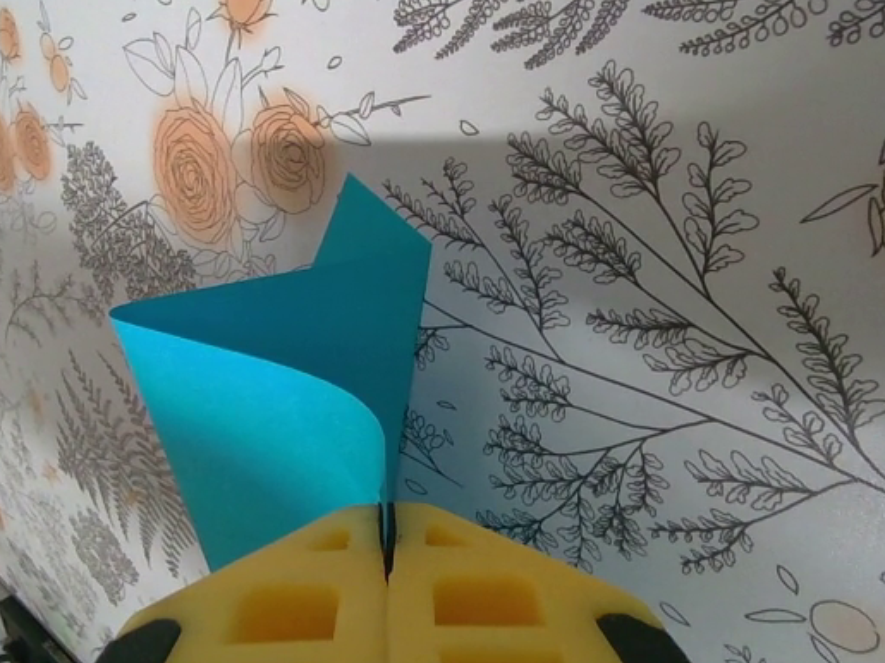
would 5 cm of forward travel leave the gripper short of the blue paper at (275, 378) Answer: No
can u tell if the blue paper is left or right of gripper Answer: Looks like left.
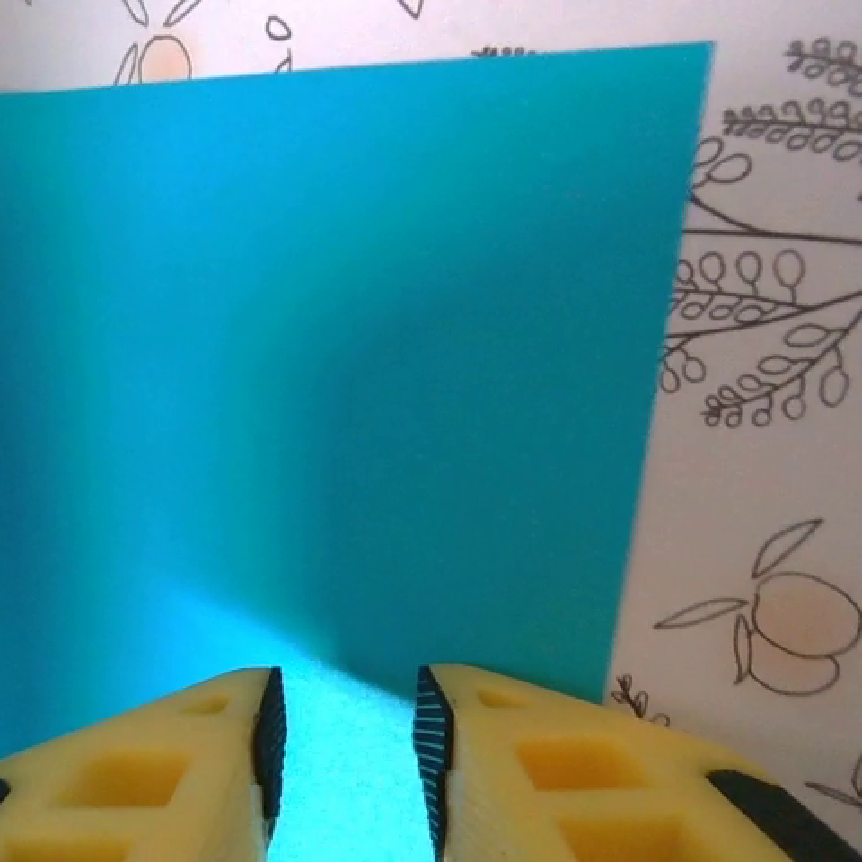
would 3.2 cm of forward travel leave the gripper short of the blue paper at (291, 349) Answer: No
